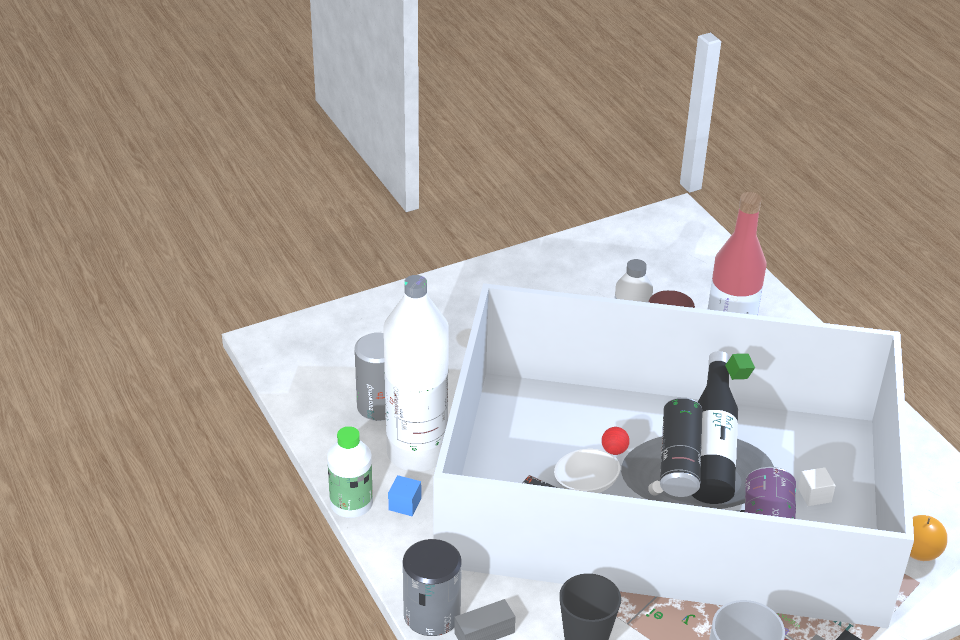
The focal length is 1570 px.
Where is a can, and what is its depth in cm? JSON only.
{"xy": [370, 376], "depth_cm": 225.4}
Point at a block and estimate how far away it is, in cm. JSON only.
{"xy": [486, 622], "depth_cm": 199.0}
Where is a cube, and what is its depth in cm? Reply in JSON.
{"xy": [404, 495], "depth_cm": 215.2}
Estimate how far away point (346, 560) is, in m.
3.009
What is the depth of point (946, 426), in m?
3.327
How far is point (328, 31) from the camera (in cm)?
399.8
